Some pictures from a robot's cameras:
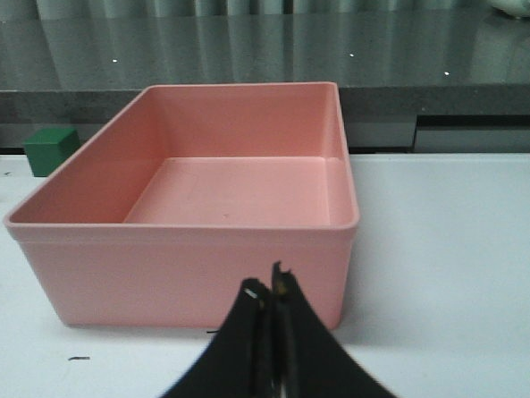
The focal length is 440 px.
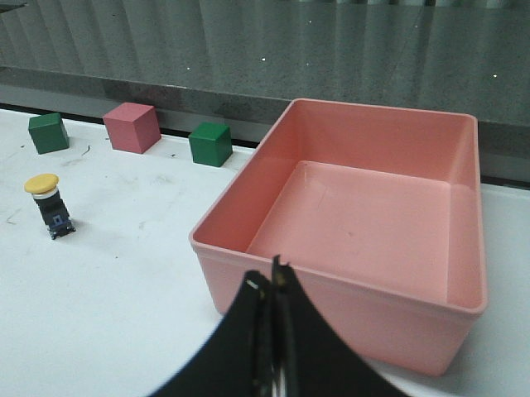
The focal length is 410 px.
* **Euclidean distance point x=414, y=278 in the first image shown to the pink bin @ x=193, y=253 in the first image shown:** 19.9 centimetres
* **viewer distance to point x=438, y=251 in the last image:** 46.7 centimetres
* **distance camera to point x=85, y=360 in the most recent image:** 38.6 centimetres
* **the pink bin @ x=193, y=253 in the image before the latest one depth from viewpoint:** 29.6 centimetres
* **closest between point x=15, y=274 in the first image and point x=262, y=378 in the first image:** point x=262, y=378 in the first image
